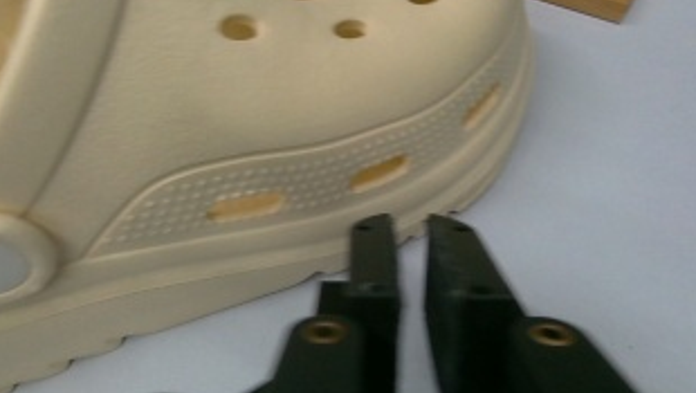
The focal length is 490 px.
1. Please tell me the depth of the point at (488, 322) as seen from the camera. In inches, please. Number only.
2.9
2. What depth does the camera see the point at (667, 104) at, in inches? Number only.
7.3
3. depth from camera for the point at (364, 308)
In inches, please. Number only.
3.0
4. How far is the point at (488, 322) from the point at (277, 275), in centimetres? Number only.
7.9
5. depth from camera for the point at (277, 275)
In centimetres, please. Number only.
14.1
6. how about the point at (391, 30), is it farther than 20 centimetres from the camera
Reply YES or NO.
NO
